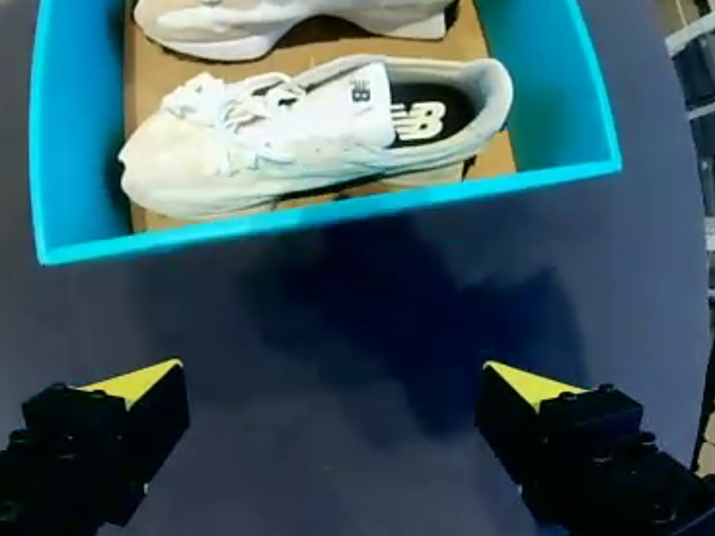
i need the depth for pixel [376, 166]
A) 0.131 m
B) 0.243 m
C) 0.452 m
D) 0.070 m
B) 0.243 m
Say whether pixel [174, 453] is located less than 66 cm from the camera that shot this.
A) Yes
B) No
A) Yes
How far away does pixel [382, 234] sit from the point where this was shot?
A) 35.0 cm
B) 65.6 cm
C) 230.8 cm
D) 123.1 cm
A) 35.0 cm
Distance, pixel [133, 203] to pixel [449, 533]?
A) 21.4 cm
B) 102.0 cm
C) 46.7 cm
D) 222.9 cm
C) 46.7 cm
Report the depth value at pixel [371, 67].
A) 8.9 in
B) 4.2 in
A) 8.9 in
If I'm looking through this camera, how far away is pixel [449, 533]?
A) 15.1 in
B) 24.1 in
A) 15.1 in
